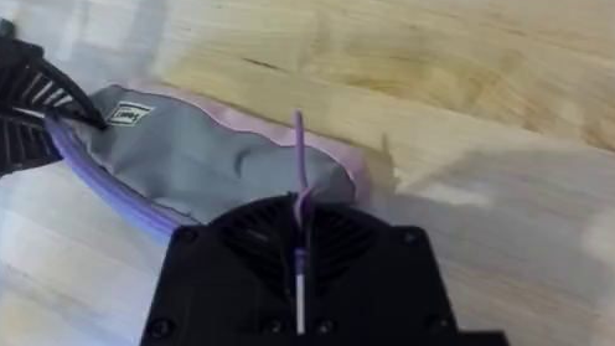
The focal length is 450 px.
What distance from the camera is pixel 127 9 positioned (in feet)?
1.228

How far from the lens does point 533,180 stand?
28.2 cm

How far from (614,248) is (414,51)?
16.9 cm

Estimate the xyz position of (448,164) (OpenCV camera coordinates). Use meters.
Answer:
(0.091, -0.006, 0.297)

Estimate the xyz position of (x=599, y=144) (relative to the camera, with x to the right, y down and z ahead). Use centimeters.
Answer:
(17.3, -1.7, 27.3)

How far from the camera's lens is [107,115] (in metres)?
0.319

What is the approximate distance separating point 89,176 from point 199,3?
18.6cm

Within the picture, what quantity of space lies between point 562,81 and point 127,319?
0.357m

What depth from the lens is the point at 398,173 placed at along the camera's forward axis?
306 millimetres

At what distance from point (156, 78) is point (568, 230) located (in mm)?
311

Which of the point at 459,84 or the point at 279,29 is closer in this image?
the point at 459,84

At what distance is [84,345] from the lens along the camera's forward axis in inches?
14.71

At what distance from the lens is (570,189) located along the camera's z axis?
0.907 feet

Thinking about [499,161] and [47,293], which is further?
[47,293]

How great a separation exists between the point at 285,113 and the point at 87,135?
139mm

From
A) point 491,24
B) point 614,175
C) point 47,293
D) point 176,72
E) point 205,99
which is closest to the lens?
point 614,175

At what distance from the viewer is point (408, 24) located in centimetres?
30.7

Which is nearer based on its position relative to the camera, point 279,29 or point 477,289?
point 477,289

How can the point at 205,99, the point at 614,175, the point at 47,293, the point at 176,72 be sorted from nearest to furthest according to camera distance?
the point at 614,175 → the point at 205,99 → the point at 176,72 → the point at 47,293

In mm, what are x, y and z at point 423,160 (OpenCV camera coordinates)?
(76, -8, 301)

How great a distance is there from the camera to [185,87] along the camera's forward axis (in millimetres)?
355

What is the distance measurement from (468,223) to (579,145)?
80mm

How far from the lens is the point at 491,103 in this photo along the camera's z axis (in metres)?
0.290
